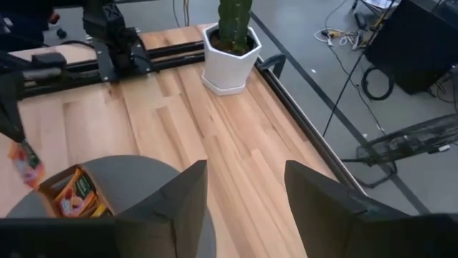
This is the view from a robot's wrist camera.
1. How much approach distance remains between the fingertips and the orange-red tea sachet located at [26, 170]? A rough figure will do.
approx. 16 cm
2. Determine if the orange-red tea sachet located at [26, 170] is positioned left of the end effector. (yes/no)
yes
